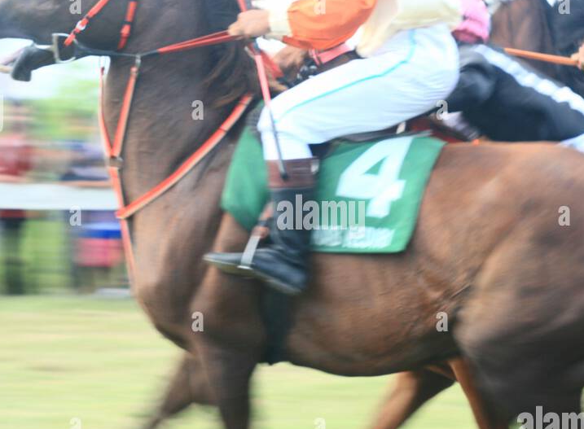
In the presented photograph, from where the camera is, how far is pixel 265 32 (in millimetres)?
4723

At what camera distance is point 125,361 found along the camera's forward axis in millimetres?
8876

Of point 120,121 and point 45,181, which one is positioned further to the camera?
point 45,181

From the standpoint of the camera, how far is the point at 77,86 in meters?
11.4

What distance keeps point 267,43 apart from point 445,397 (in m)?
2.79

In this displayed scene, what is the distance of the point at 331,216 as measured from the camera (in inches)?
180

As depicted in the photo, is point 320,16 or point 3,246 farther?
point 3,246

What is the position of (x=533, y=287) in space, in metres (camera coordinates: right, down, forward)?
(0.78, 0.24, 4.33)

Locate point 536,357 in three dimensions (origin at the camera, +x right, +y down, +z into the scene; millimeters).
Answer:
(797, 467, 4362)

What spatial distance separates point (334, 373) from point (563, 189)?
1.04 meters

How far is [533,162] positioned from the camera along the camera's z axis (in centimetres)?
444

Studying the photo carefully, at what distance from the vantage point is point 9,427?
6.92 meters

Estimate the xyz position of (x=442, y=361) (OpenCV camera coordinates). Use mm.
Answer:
(533, 522, 4742)

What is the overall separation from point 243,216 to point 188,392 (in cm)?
78

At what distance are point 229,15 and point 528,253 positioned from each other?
4.89 feet

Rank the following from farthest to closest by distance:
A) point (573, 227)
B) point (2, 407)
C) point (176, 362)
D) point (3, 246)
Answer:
point (3, 246), point (2, 407), point (176, 362), point (573, 227)

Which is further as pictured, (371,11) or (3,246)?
(3,246)

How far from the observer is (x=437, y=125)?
506 cm

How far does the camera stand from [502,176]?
14.5 ft

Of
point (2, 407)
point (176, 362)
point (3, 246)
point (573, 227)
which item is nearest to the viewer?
point (573, 227)

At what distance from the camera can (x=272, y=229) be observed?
4.53 meters

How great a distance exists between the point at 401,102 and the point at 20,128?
23.1ft

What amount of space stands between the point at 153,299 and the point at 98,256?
6.70 meters
